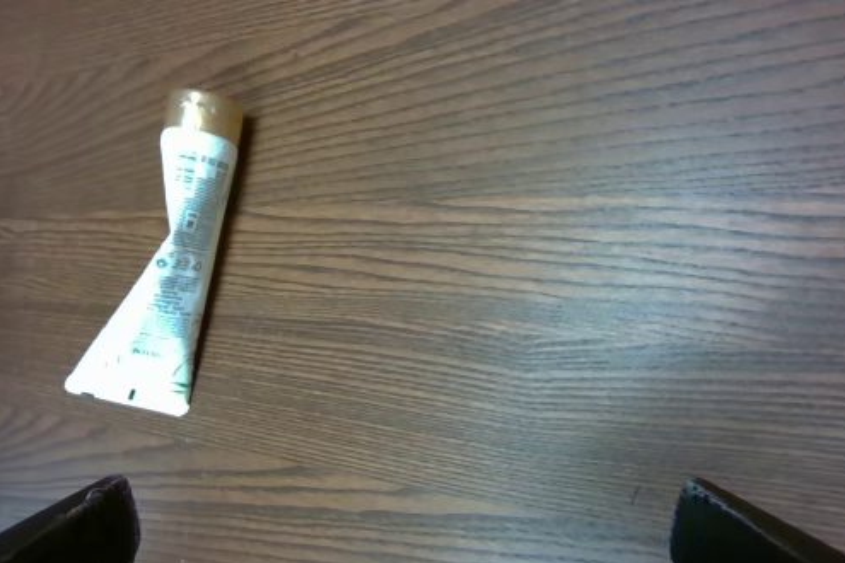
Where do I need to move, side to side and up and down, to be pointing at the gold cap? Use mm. I'd say 123 mm to the left and 38 mm up.
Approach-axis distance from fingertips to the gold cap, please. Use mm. 284 mm more.
